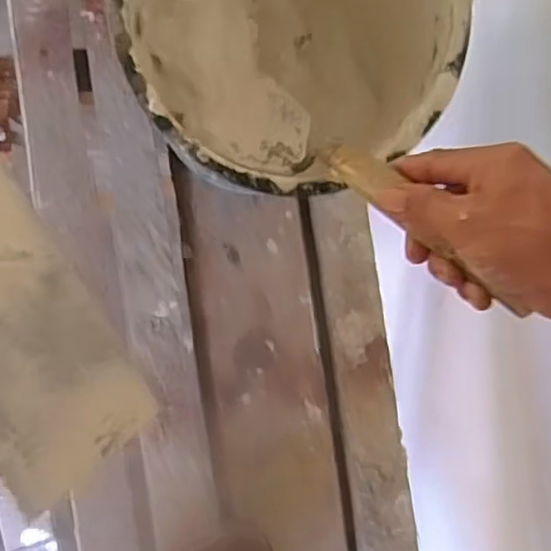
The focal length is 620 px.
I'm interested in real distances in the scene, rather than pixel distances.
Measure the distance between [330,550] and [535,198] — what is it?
0.421m

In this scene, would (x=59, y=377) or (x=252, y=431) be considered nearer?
(x=59, y=377)

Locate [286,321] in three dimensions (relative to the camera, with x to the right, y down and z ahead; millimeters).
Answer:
(8, 48, 614)

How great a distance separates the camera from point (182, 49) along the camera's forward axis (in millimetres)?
483

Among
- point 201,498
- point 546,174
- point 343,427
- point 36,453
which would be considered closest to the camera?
point 36,453

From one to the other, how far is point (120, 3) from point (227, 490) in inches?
16.53

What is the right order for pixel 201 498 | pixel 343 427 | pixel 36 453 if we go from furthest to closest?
pixel 343 427 → pixel 201 498 → pixel 36 453

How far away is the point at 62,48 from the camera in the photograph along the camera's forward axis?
58.0cm

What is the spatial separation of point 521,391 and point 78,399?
0.662m

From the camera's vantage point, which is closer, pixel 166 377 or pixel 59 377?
pixel 59 377

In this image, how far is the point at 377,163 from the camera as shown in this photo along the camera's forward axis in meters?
0.413

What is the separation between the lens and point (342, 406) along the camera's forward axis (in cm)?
62.2

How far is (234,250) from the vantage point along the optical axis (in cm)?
61.5

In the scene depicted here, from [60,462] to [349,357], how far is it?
1.197 feet

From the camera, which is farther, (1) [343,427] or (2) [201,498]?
(1) [343,427]

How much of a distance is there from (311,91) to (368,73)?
2.00 inches

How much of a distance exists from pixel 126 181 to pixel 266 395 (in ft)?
0.801

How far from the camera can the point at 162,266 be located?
577 millimetres

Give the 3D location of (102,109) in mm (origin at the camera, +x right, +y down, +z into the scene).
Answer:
(-164, -152, 582)

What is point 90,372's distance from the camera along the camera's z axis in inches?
13.57

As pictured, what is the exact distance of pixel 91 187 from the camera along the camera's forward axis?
56.7cm

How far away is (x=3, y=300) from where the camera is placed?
0.320 m

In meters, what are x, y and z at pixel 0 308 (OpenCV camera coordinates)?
(-0.149, 0.018, 0.317)
